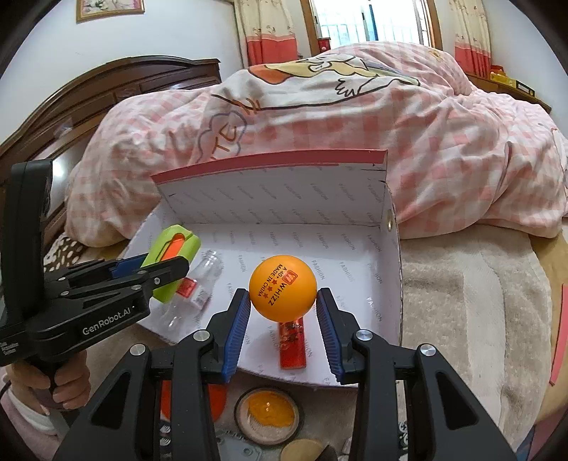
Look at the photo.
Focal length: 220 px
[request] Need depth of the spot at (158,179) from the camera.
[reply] Roughly 24.1 cm.
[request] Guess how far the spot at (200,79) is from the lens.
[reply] Roughly 132.4 cm.
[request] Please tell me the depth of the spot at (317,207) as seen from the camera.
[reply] Roughly 22.4 cm.
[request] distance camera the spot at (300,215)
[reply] Roughly 24.0 cm.
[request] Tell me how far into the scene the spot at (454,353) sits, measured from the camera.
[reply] Roughly 12.0 cm.
